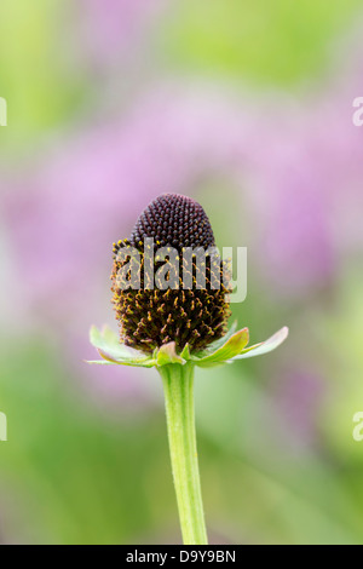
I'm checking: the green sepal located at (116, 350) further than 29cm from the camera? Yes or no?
No
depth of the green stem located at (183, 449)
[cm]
19.5cm
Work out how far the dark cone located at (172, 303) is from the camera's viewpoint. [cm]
19.7cm
